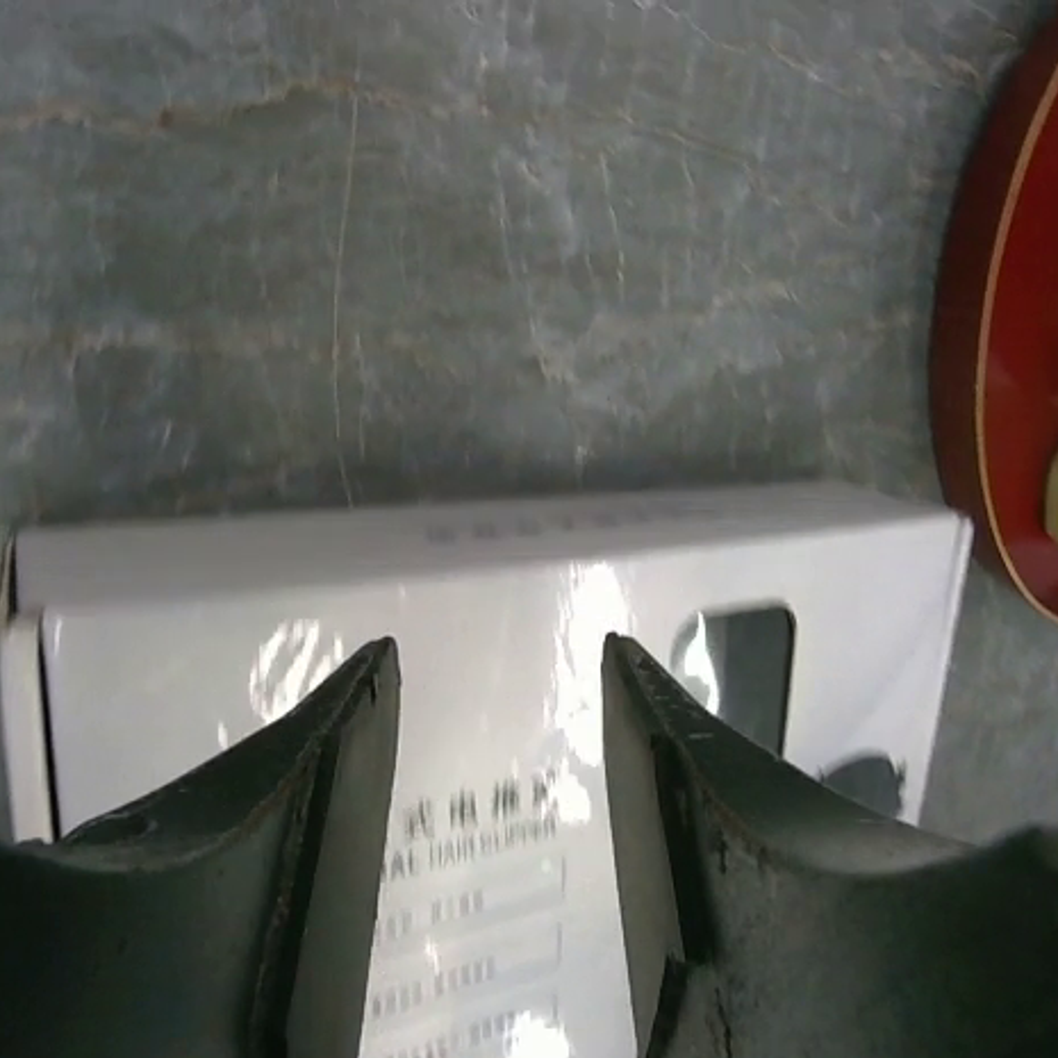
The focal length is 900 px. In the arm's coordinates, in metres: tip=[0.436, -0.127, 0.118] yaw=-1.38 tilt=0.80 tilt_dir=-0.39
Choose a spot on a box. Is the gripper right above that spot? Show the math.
Box: at (160, 642)
Spot straight below the gripper: (402, 600)
Gap right in the image ≈ -0.048 m
Gap up in the image ≈ -0.001 m
Image right, in the arm's axes = (cos(yaw), sin(yaw)) = (cos(-1.38), sin(-1.38)) = (0.190, -0.982)
Image up, in the arm's axes = (-sin(yaw), cos(yaw)) = (0.982, 0.190)
Move = gap right × image right + gap up × image up = -0.048 × (0.190, -0.982) + (-0.001) × (0.982, 0.190) = (-0.010, 0.047) m
Target = tip + move = (0.436, -0.127) + (-0.010, 0.047) = (0.426, -0.080) m
Length of the move = √((-0.010)² + 0.047²) = 0.048 m
Lined up (within 0.02 m)? 0.048 ≥ 0.02, so no
